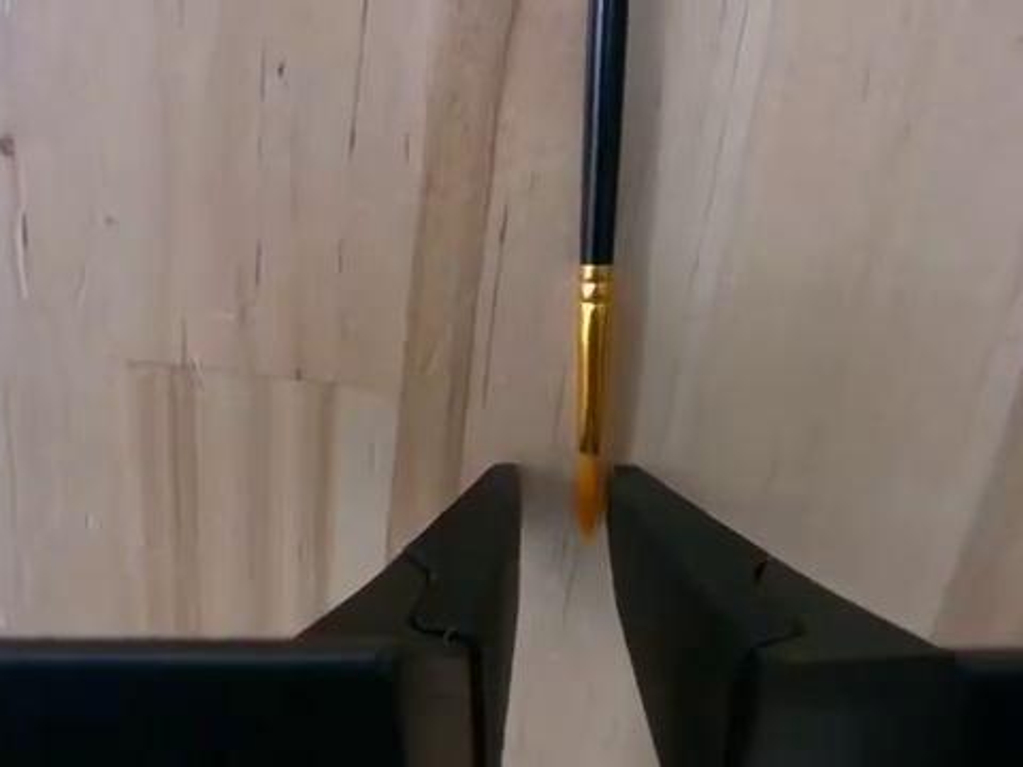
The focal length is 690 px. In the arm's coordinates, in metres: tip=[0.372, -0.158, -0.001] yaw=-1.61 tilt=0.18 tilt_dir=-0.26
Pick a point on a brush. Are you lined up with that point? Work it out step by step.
Brush: at (595, 235)
Where the gripper would land: (562, 509)
Offset right in the image ≈ 0.001 m
Offset up in the image ≈ 0.042 m
Image right, in the arm's axes = (cos(yaw), sin(yaw)) = (cos(-1.61), sin(-1.61)) = (-0.039, -0.999)
Image up, in the arm's axes = (-sin(yaw), cos(yaw)) = (0.999, -0.039)
Move = offset right × image right + offset up × image up = 0.001 × (-0.039, -0.999) + 0.042 × (0.999, -0.039) = (0.042, -0.003) m
New position = tip + move = (0.372, -0.158) + (0.042, -0.003) = (0.414, -0.161) m
Distance to move = √(0.042² + (-0.003)²) = 0.042 m
Lined up (within 0.02 m)? 0.042 ≥ 0.02, so no
